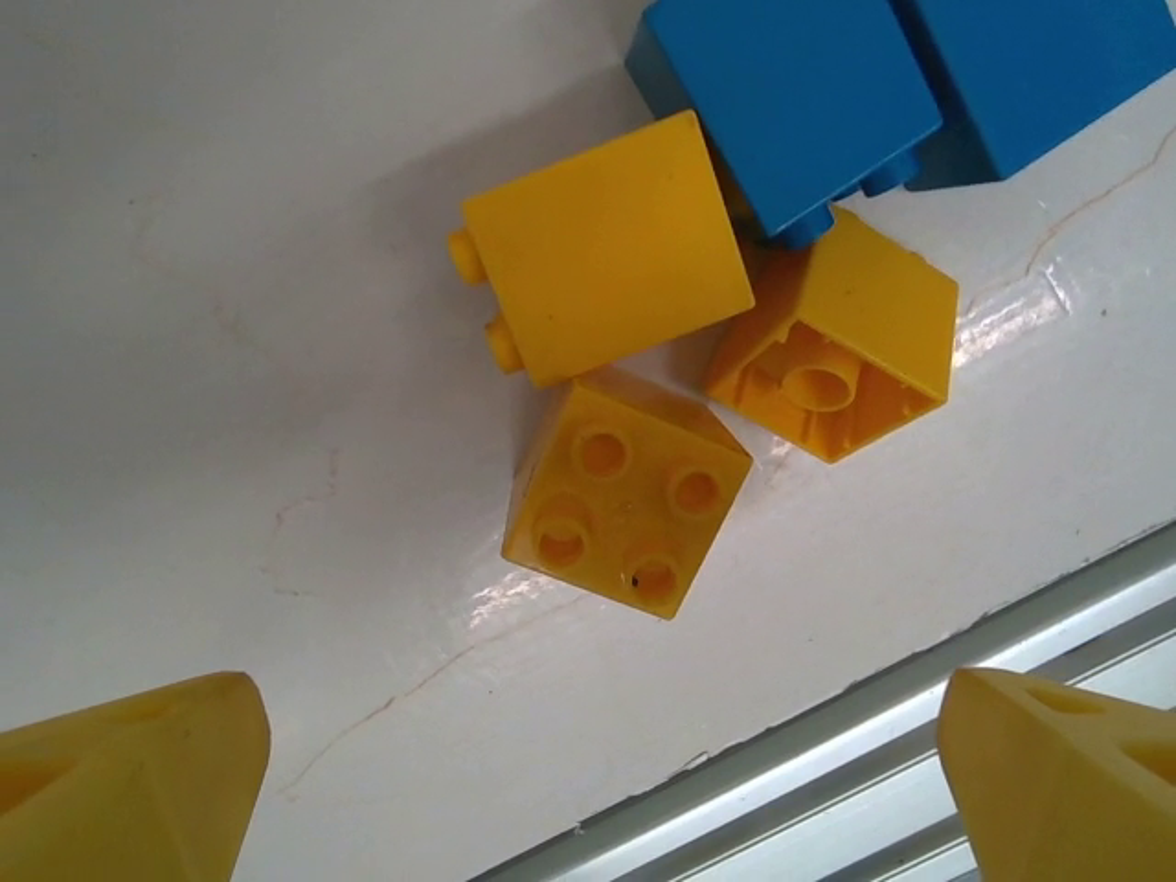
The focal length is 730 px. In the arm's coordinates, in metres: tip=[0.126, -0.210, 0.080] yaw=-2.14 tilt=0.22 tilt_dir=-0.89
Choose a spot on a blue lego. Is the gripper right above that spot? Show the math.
Blue lego: pixel (811, 96)
Spot straight below the gripper: (588, 611)
Offset right in the picture ~ 0.035 m
Offset up in the picture ~ 0.081 m
Picture right, in the arm's axes = (cos(yaw), sin(yaw)) = (cos(-2.14), sin(-2.14)) = (-0.539, -0.842)
Picture up, in the arm's axes = (-sin(yaw), cos(yaw)) = (0.842, -0.539)
Move = offset right * picture right + offset up * picture up = 0.035 * (-0.539, -0.842) + 0.081 * (0.842, -0.539) = (0.049, -0.073) m
Goal = tip + move = (0.126, -0.210) + (0.049, -0.073) = (0.175, -0.283) m
Distance to move = sqrt(0.049**2 + (-0.073)**2) = 0.088 m
Lined up (within 0.02 m)? 0.088 >= 0.02, so no
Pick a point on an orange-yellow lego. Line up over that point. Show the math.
Orange-yellow lego: pixel (838, 357)
Spot straight below the gripper: (588, 611)
Offset right in the picture ~ 0.046 m
Offset up in the picture ~ 0.040 m
Picture right, in the arm's axes = (cos(yaw), sin(yaw)) = (cos(-2.14), sin(-2.14)) = (-0.539, -0.842)
Picture up, in the arm's axes = (-sin(yaw), cos(yaw)) = (0.842, -0.539)
Move = offset right * picture right + offset up * picture up = 0.046 * (-0.539, -0.842) + 0.040 * (0.842, -0.539) = (0.009, -0.060) m
Goal = tip + move = (0.126, -0.210) + (0.009, -0.060) = (0.135, -0.270) m
Distance to move = sqrt(0.009**2 + (-0.060)**2) = 0.061 m
Lined up to begin with (within 0.02 m)? 0.061 >= 0.02, so no
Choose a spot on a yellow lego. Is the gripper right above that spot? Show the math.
Yellow lego: pixel (607, 252)
Spot straight below the gripper: (588, 611)
Offset right in the picture ~ 0.005 m
Offset up in the picture ~ 0.058 m
Picture right, in the arm's axes = (cos(yaw), sin(yaw)) = (cos(-2.14), sin(-2.14)) = (-0.539, -0.842)
Picture up, in the arm's axes = (-sin(yaw), cos(yaw)) = (0.842, -0.539)
Move = offset right * picture right + offset up * picture up = 0.005 * (-0.539, -0.842) + 0.058 * (0.842, -0.539) = (0.046, -0.035) m
Goal = tip + move = (0.126, -0.210) + (0.046, -0.035) = (0.172, -0.245) m
Distance to move = sqrt(0.046**2 + (-0.035)**2) = 0.058 m
Lined up (within 0.02 m)? 0.058 >= 0.02, so no
